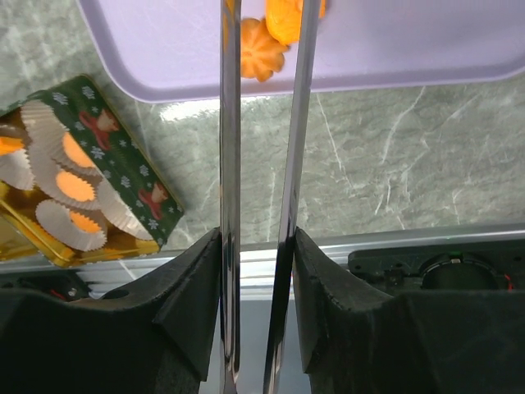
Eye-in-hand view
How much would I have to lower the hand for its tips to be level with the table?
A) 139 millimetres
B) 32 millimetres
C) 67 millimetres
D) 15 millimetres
A
